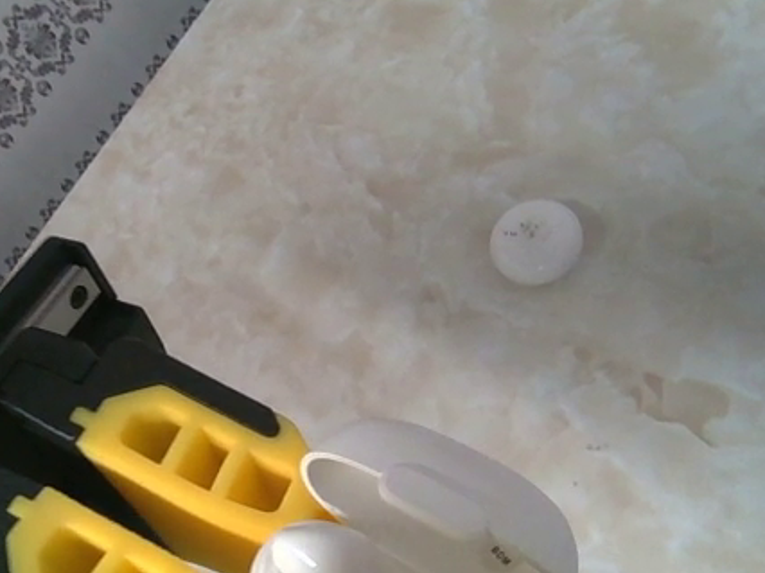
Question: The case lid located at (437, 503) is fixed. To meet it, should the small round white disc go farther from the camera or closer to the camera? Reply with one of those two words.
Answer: closer

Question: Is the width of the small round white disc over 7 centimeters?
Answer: nope

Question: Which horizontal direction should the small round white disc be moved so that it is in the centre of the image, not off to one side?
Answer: left

